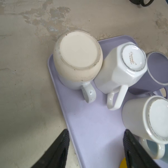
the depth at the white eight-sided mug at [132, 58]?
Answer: Approximately 14.8 cm.
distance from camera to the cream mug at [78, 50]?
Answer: 15.3 cm from the camera.
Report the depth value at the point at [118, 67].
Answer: I'd say 14.1 cm.
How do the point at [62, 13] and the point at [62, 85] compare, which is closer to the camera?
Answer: Looks like the point at [62, 85].
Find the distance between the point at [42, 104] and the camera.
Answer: 22.0 cm from the camera.
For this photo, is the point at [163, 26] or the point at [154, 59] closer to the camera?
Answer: Going with the point at [154, 59].
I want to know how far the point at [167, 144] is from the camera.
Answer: Its depth is about 17.3 cm.
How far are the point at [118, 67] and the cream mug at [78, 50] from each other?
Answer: Just about 6.9 cm.
